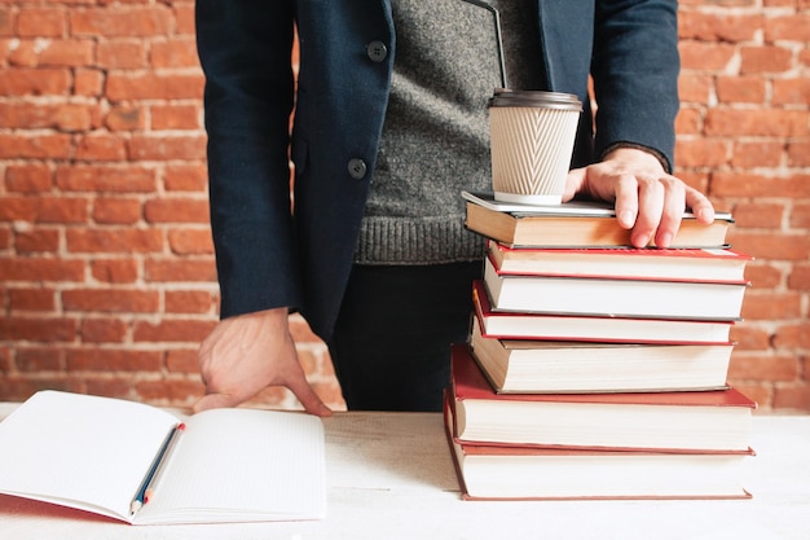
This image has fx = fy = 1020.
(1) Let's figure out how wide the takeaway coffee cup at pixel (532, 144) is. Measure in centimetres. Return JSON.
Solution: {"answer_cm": 8.7}
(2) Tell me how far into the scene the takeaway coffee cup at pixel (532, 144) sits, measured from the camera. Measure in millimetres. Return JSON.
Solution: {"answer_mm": 786}
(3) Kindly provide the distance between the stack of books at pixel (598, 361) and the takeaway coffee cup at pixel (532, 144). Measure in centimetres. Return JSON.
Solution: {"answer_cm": 17.3}
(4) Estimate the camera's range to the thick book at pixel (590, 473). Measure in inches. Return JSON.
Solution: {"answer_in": 30.6}
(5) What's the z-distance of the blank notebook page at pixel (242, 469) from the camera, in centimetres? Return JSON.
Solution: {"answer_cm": 78.2}
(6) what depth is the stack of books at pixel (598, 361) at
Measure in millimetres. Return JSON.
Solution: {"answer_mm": 773}
